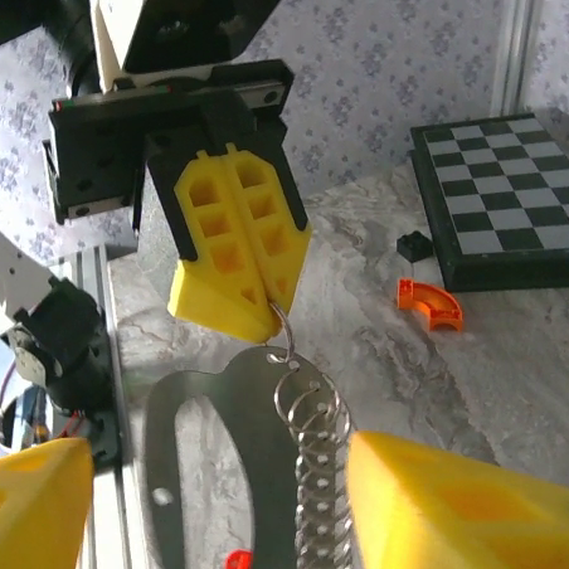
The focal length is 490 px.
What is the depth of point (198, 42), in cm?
14.9
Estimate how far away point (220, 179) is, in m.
0.167
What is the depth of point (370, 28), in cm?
72.3
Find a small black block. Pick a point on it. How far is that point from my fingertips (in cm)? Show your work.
Where the fingertips would meet: at (220, 458), depth ≈ 9.3 cm
Small black block: at (416, 246), depth ≈ 61.2 cm
Ahead = object depth − fingertip depth = 61.2 − 9.3 = 51.9 cm
Right of the fingertips ≈ 25.0 cm
Down from the fingertips ≈ -6.8 cm
Distance = √(ahead² + right² + down²) = √(51.9² + 25.0² + (-6.8)²) = 58.0 cm
